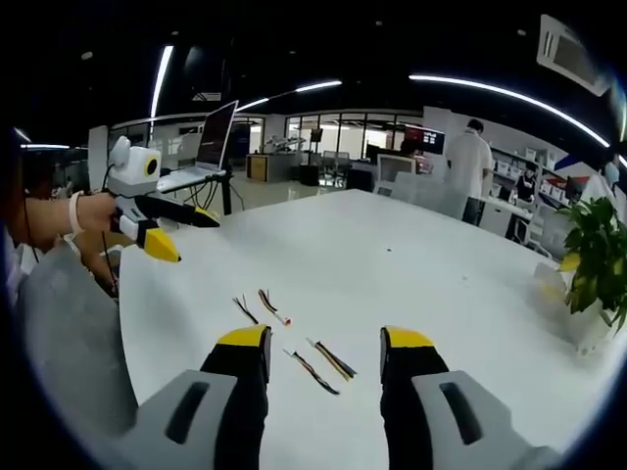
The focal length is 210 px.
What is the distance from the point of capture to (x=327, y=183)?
16.480 ft

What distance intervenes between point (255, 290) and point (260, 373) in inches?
11.50

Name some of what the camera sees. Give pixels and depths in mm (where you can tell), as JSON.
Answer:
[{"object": "potted plant", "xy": [598, 255]}, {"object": "stand", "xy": [226, 195], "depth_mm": 803}]

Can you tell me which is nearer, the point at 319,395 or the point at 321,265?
the point at 319,395

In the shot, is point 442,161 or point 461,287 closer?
point 461,287

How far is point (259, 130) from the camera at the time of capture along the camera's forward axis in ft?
17.603

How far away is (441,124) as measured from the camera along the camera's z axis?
407.6cm

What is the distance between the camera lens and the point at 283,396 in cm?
18.0

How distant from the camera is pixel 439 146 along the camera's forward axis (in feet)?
9.331

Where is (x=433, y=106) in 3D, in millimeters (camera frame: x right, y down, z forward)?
(2999, -3542, 4064)

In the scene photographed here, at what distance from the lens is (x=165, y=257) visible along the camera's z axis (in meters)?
0.170

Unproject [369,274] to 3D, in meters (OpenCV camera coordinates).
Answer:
(0.102, 0.072, 0.417)

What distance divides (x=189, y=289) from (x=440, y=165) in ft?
15.014

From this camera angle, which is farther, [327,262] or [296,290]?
[327,262]

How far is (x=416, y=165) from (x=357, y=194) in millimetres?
1402

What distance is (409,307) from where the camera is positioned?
1.065 ft

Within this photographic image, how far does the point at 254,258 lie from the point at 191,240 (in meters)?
0.215

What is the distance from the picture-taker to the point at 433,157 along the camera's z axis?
3.545 metres
